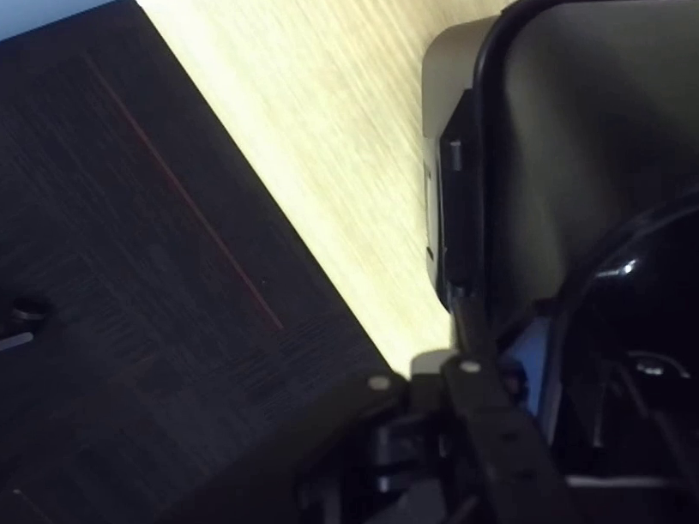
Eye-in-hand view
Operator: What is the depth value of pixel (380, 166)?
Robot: 430 mm
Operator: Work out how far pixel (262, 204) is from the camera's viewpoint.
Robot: 1164 mm
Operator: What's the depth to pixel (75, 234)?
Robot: 1164 mm
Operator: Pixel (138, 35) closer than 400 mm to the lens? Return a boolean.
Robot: false
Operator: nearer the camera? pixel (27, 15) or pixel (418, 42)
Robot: pixel (418, 42)
